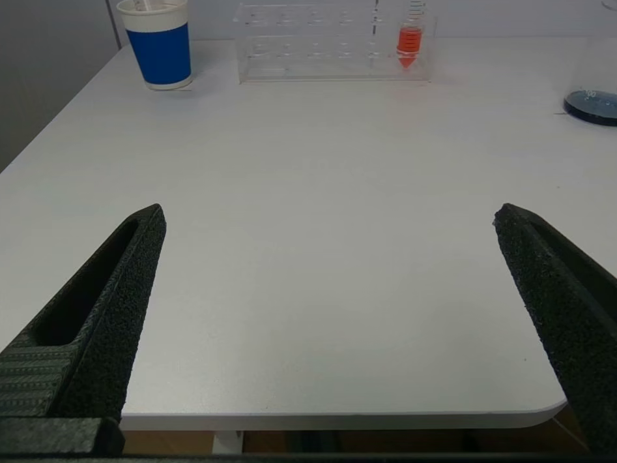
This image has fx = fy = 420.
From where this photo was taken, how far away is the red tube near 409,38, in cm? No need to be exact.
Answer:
The camera is 50 centimetres from the red tube near 409,38.
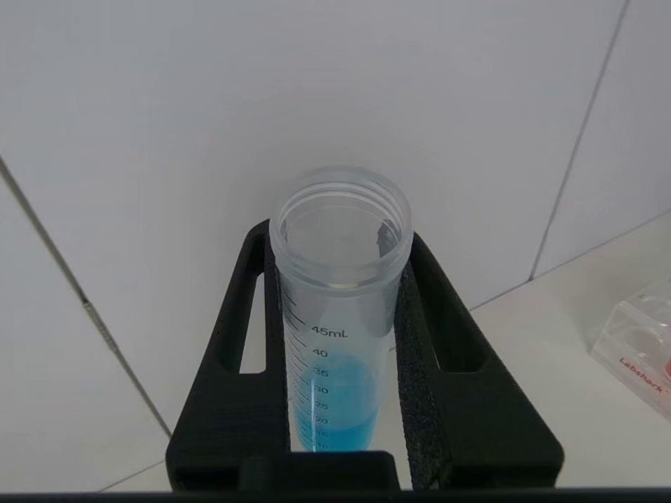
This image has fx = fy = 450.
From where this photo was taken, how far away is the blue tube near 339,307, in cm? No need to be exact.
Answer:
The camera is 11 centimetres from the blue tube near 339,307.
